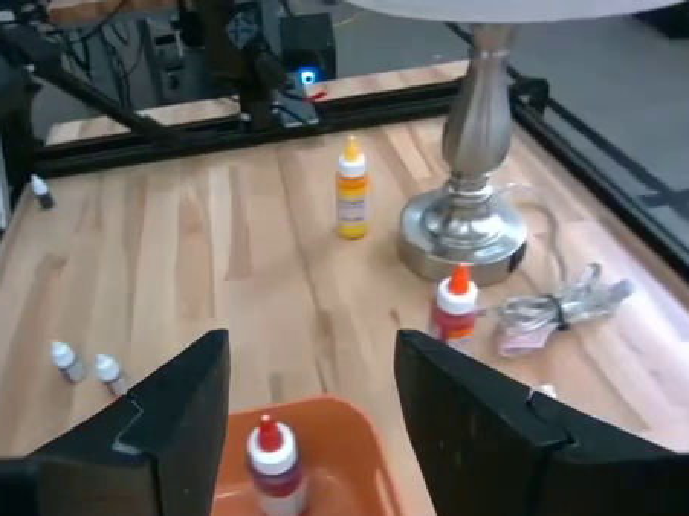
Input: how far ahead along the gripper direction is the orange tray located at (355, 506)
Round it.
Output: 17 cm
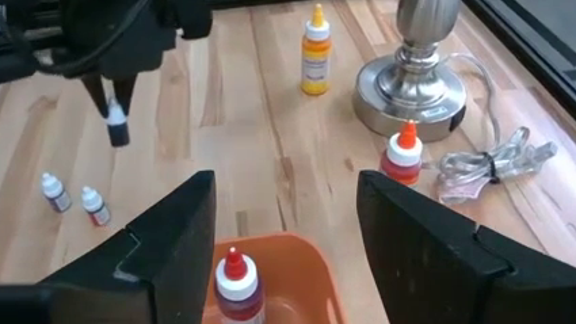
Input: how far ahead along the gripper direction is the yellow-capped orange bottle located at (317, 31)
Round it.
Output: 42 cm
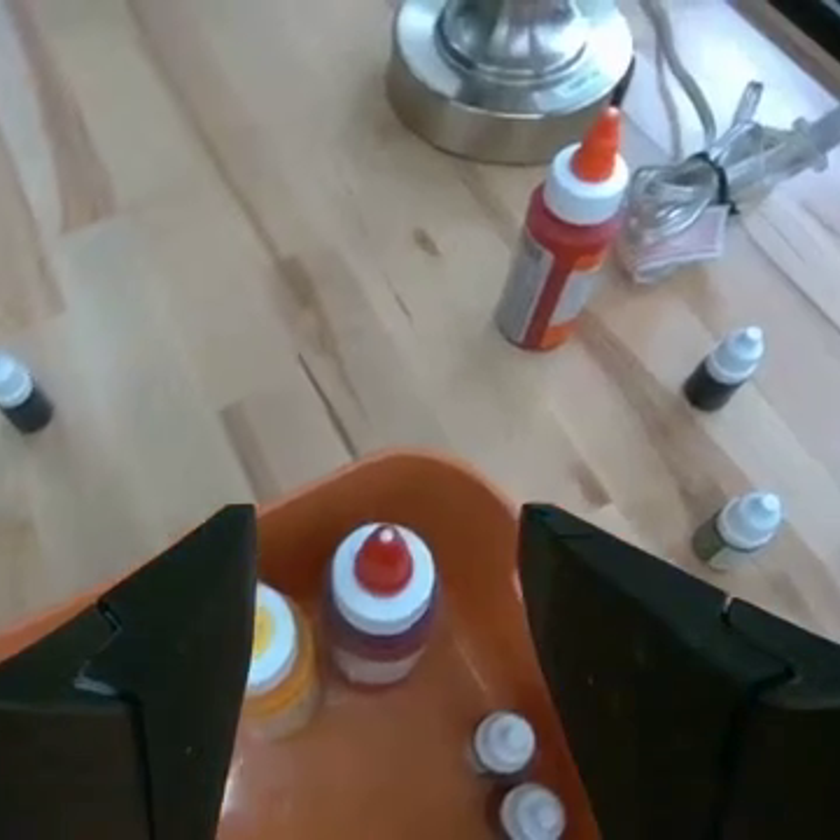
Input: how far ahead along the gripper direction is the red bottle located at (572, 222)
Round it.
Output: 19 cm
